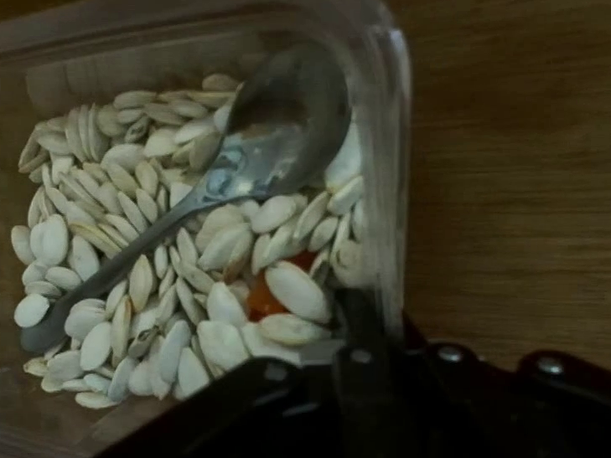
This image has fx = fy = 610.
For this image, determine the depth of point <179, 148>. 19.9 centimeters.
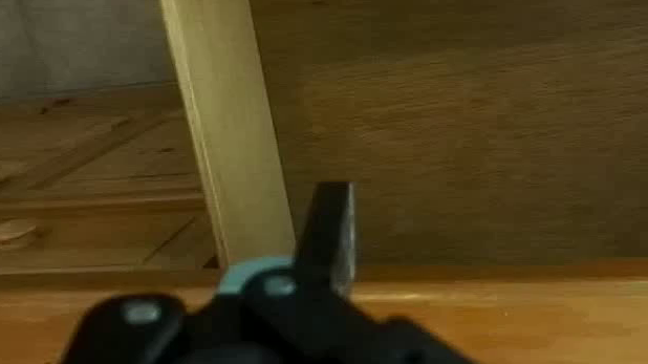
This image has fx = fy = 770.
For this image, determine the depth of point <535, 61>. 61.6 centimeters.
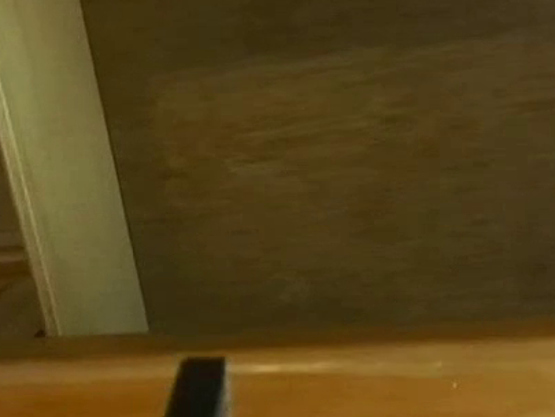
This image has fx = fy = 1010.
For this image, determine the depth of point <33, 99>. 59.8 centimeters.
